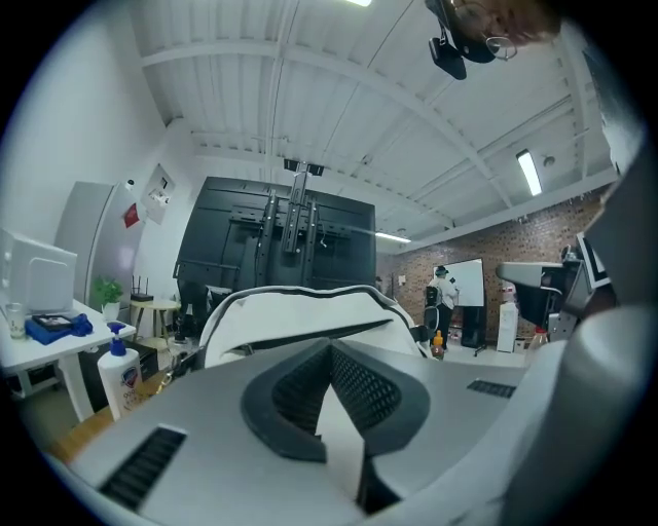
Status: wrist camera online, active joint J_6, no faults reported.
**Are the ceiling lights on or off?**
Switched on

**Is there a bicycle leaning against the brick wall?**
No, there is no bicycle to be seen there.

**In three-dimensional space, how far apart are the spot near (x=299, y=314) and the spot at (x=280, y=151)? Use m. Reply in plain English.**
2.56 meters

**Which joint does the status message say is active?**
J_6

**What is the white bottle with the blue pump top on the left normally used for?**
It is normally used for dispensing a liquid such as soap or lotion by pressing the pump.

